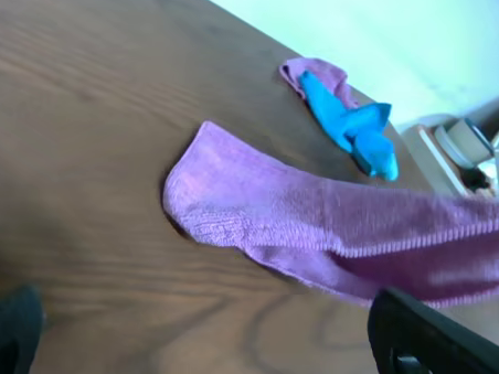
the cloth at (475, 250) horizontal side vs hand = right
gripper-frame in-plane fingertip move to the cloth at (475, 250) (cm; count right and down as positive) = 16.9, 6.5
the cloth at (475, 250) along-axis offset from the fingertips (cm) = 10.5
